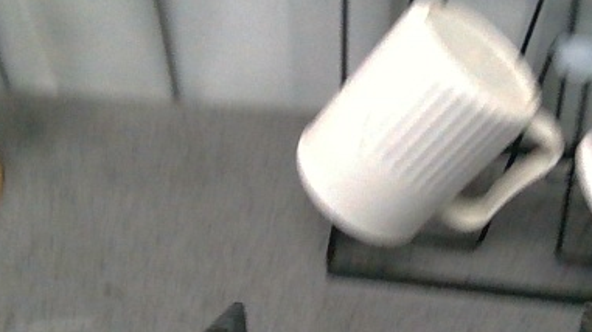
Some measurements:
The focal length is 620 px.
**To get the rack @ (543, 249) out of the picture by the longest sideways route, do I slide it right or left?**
Left.

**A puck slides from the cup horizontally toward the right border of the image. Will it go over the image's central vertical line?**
No.

